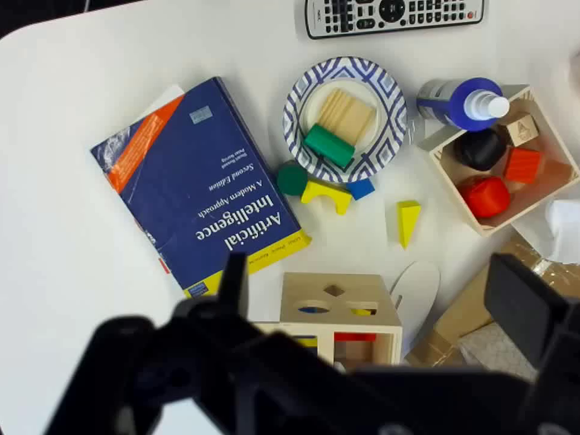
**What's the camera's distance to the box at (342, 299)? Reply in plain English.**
Relative to the camera, the box at (342, 299) sits at a depth of 56.4 cm.

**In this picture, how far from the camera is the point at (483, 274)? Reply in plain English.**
The point at (483, 274) lies at roughly 60.8 cm from the camera.

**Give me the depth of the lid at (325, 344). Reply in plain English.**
Seen from the camera, the lid at (325, 344) lies at a depth of 51.8 cm.

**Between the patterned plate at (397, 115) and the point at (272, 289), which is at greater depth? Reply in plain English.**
Measured from the camera, the farther of the patterned plate at (397, 115) and the point at (272, 289) is the point at (272, 289).

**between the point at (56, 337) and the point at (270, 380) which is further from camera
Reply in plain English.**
From the camera's viewpoint, the farther of the point at (56, 337) and the point at (270, 380) is the point at (56, 337).

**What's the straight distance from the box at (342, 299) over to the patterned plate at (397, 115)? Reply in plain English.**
The straight-line distance between the box at (342, 299) and the patterned plate at (397, 115) is 23.9 cm.

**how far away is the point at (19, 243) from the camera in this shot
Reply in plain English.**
The point at (19, 243) is at a depth of 62.7 cm.

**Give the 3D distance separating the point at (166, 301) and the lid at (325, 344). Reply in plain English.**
Between the point at (166, 301) and the lid at (325, 344), the distance is 26.0 cm.

